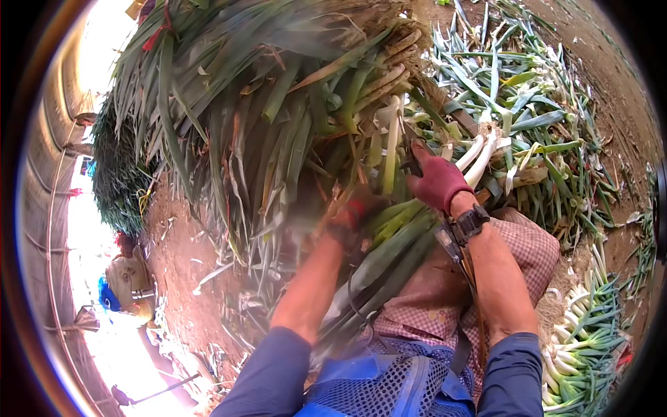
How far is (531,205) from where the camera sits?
52.2cm

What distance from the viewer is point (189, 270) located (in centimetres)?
113.1

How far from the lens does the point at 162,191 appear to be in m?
1.31

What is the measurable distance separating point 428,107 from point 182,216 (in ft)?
5.13

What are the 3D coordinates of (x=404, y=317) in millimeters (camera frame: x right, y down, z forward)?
(108, 201, 359)

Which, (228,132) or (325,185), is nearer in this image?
(228,132)

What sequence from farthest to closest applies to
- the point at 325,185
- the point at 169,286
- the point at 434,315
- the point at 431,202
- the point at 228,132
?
the point at 169,286
the point at 325,185
the point at 228,132
the point at 434,315
the point at 431,202

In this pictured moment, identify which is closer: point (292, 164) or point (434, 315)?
point (434, 315)

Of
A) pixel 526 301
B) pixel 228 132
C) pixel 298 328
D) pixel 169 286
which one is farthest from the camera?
pixel 169 286

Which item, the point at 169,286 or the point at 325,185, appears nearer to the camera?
the point at 325,185

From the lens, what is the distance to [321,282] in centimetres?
32.3

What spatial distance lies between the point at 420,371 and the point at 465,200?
242 millimetres

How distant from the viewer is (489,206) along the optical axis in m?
0.54

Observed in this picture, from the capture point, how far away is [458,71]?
25.49 inches

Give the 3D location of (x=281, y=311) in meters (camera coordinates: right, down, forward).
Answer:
(-0.100, 0.149, 0.283)

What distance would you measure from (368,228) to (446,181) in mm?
174

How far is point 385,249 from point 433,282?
0.11m

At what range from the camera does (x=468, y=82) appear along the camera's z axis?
59.4 cm

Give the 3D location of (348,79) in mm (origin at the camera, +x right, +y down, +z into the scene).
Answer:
(2, -310, 429)

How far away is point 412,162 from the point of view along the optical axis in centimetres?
38.7

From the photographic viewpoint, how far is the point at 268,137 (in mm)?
429

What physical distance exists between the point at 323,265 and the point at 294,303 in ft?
0.26

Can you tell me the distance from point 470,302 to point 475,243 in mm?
168
